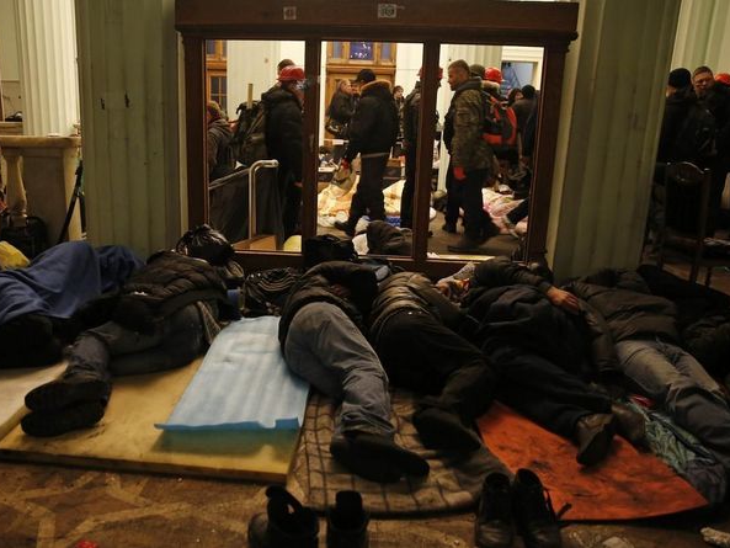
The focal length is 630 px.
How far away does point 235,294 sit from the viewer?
145 inches

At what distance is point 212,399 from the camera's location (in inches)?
99.8

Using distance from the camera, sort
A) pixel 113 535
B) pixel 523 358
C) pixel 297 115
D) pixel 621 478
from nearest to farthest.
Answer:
1. pixel 113 535
2. pixel 621 478
3. pixel 523 358
4. pixel 297 115

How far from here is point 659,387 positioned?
274cm

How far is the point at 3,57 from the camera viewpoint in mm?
10040

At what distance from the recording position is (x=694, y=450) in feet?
7.96

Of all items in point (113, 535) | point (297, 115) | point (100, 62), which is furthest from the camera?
point (297, 115)

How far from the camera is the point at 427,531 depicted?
1.95 m

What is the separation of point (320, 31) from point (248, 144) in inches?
54.0

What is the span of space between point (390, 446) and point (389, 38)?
114 inches

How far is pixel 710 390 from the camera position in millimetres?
2659

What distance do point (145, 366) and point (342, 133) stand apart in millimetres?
3661

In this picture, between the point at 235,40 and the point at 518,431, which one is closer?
the point at 518,431

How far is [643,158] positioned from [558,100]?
2.15 ft

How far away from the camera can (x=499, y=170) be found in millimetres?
6507

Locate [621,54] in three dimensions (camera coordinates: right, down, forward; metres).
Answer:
(1.58, -1.36, 3.95)

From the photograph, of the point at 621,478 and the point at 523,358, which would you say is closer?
the point at 621,478

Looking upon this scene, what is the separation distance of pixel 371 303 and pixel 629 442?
1.30m

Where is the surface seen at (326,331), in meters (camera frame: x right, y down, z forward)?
(-0.16, 0.25, 2.70)

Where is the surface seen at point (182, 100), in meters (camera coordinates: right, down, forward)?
(-1.22, -1.16, 4.18)

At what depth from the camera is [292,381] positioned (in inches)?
109

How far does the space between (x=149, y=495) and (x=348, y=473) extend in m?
0.67

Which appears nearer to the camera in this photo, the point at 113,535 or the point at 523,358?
the point at 113,535
